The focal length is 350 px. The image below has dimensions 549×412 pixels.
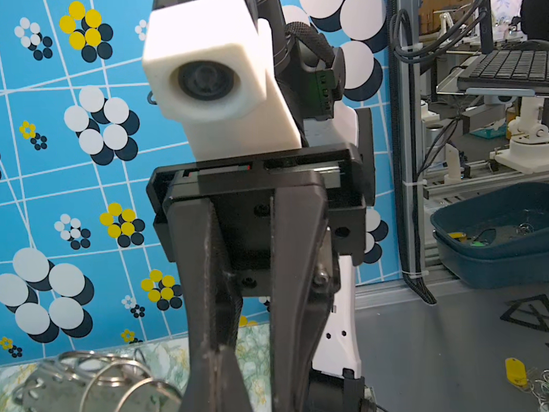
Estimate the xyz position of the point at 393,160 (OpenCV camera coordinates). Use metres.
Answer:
(0.222, -0.086, 0.731)

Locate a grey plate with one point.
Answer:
(58,405)

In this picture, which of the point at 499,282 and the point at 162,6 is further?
the point at 499,282

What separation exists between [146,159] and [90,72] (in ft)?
0.598

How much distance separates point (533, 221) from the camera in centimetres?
86.5

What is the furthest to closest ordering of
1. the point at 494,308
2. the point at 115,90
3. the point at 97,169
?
1. the point at 494,308
2. the point at 97,169
3. the point at 115,90

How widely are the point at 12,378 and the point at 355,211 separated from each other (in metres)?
0.836

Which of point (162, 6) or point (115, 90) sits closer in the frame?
point (162, 6)

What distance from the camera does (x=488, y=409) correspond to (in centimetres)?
57.6

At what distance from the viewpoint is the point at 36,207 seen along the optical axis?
0.649 metres

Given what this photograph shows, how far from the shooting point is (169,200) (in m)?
0.152

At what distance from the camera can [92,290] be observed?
742 millimetres

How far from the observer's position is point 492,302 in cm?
75.4

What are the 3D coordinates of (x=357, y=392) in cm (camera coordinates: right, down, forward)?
(8.5, 19.0, 43.5)

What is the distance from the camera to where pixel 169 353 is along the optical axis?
27.80 inches

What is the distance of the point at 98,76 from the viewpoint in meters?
0.572

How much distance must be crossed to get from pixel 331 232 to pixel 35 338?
2.871 ft

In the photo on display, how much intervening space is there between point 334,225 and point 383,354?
570mm
